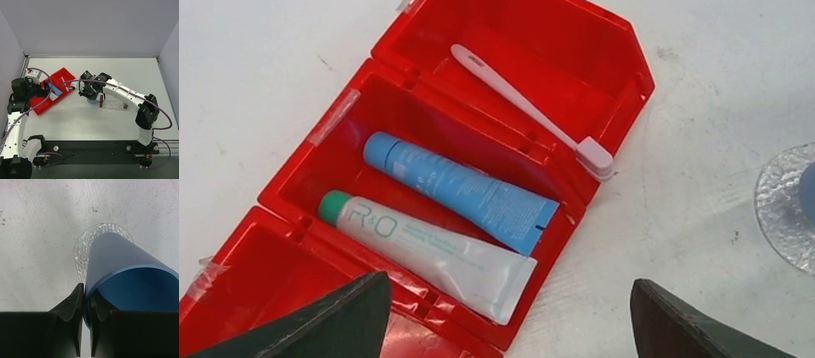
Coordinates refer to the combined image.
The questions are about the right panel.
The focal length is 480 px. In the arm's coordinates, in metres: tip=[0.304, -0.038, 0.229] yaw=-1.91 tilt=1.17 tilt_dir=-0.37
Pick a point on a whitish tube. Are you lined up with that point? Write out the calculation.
Whitish tube: pixel (429, 255)
Spot straight below the gripper: (498, 332)
Error right in the image ≈ -0.047 m
Error up in the image ≈ 0.049 m
Image right, in the arm's axes = (cos(yaw), sin(yaw)) = (cos(-1.91), sin(-1.91)) = (-0.333, -0.943)
Image up, in the arm's axes = (-sin(yaw), cos(yaw)) = (0.943, -0.333)
Move = error right × image right + error up × image up = -0.047 × (-0.333, -0.943) + 0.049 × (0.943, -0.333) = (0.062, 0.028) m
New position = tip + move = (0.304, -0.038) + (0.062, 0.028) = (0.366, -0.010) m
Length of the move = √(0.062² + 0.028²) = 0.068 m
Lined up (within 0.02 m)? 0.068 ≥ 0.02, so no
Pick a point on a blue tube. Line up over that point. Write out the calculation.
Blue tube: pixel (460, 191)
Spot straight below the gripper: (498, 332)
Error right in the image ≈ -0.030 m
Error up in the image ≈ 0.096 m
Image right, in the arm's axes = (cos(yaw), sin(yaw)) = (cos(-1.91), sin(-1.91)) = (-0.333, -0.943)
Image up, in the arm's axes = (-sin(yaw), cos(yaw)) = (0.943, -0.333)
Move = error right × image right + error up × image up = -0.030 × (-0.333, -0.943) + 0.096 × (0.943, -0.333) = (0.101, -0.004) m
New position = tip + move = (0.304, -0.038) + (0.101, -0.004) = (0.405, -0.042) m
Length of the move = √(0.101² + (-0.004)²) = 0.101 m
Lined up before moving (within 0.02 m)? 0.101 ≥ 0.02, so no
